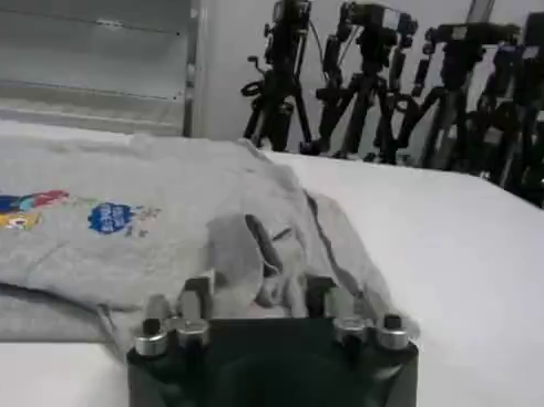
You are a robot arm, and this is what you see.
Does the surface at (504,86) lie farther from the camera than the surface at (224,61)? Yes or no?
No.
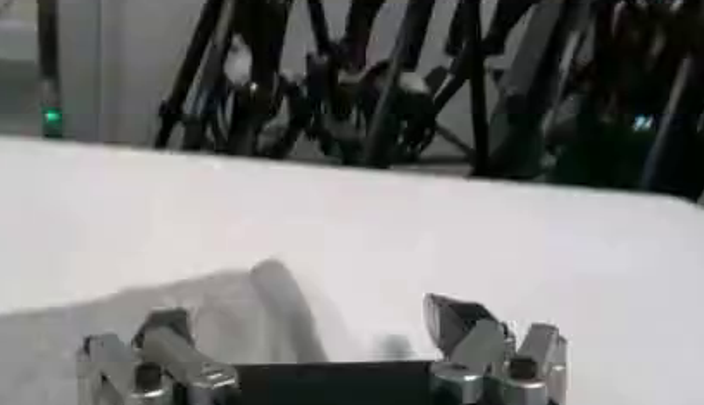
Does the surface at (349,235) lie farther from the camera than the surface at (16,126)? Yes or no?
No.
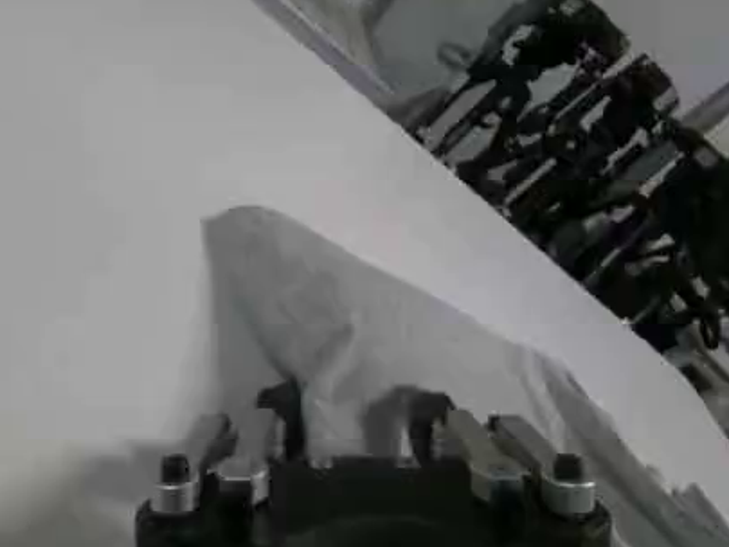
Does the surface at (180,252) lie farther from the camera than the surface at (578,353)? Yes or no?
No.
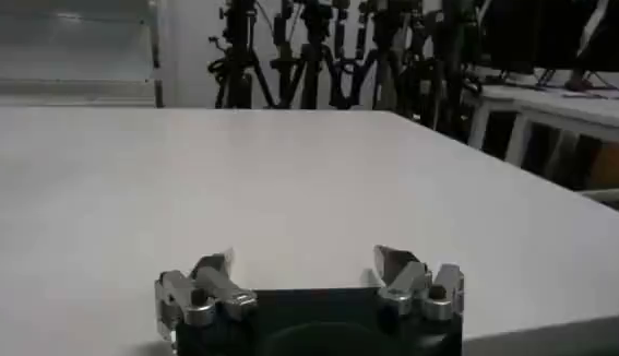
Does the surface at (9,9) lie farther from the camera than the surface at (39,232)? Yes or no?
Yes.
